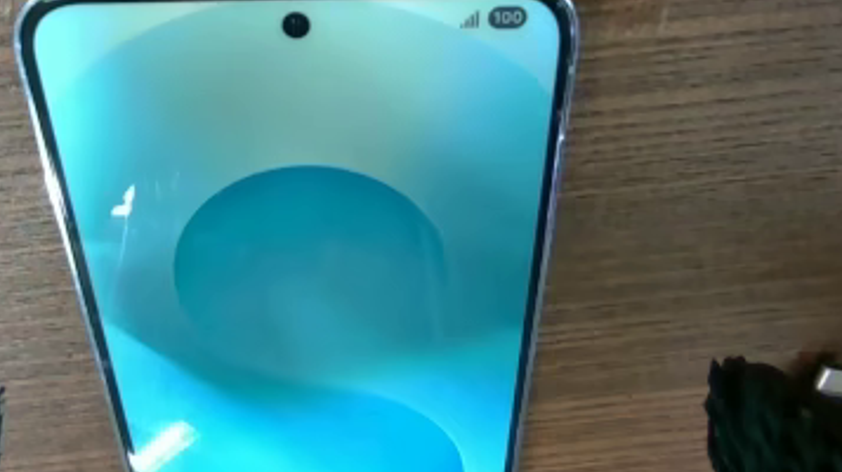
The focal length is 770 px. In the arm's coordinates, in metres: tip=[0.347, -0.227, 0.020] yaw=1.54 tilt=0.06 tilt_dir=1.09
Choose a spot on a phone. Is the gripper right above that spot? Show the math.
Phone: at (303, 126)
Where the gripper would land: (355, 278)
Error right in the image ≈ -0.007 m
Error up in the image ≈ 0.027 m
Image right, in the arm's axes = (cos(yaw), sin(yaw)) = (cos(1.54), sin(1.54)) = (0.031, 1.000)
Image up, in the arm's axes = (-sin(yaw), cos(yaw)) = (-1.000, 0.031)
Move = error right × image right + error up × image up = -0.007 × (0.031, 1.000) + 0.027 × (-1.000, 0.031) = (-0.027, -0.006) m
New position = tip + move = (0.347, -0.227) + (-0.027, -0.006) = (0.320, -0.233) m
Length of the move = √((-0.027)² + (-0.006)²) = 0.028 m
Lined up (within 0.02 m)? 0.028 ≥ 0.02, so no
